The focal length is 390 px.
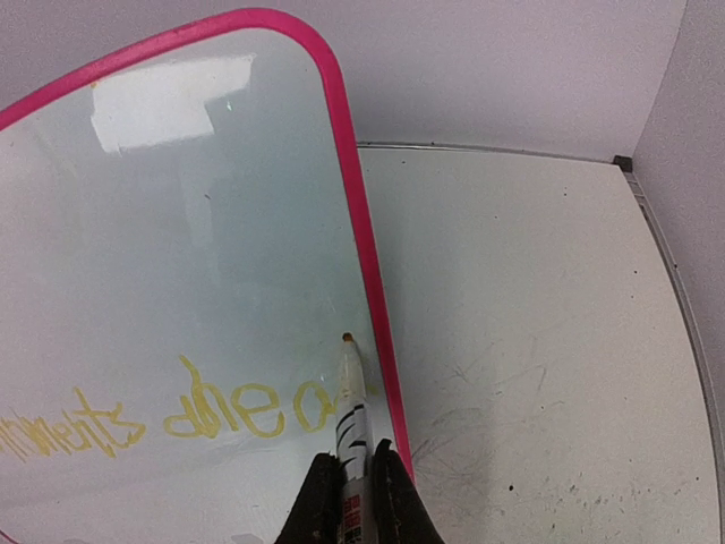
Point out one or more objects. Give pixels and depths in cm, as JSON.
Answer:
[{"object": "white marker", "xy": [349, 411], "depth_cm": 10.8}]

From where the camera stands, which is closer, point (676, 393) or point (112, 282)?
point (112, 282)

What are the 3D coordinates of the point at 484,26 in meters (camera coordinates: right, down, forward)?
(0.151, -0.287, 0.375)

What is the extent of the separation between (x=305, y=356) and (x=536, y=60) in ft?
1.479

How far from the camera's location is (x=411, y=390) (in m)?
0.302

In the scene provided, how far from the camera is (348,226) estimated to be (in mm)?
126

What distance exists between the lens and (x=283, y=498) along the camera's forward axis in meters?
0.188

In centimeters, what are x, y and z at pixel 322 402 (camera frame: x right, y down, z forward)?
(-1.3, 5.5, 15.9)

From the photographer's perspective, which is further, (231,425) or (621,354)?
(621,354)

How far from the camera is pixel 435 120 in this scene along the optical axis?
494 mm

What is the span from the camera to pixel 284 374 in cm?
14.9

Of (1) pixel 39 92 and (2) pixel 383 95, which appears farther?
(2) pixel 383 95

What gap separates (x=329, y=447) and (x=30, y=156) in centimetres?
17.3

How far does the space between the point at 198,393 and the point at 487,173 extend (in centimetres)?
41.7

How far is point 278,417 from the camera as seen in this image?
15.9cm

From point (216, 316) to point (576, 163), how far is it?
49.9 cm

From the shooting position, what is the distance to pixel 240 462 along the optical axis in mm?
170

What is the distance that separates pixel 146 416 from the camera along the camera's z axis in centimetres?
14.9
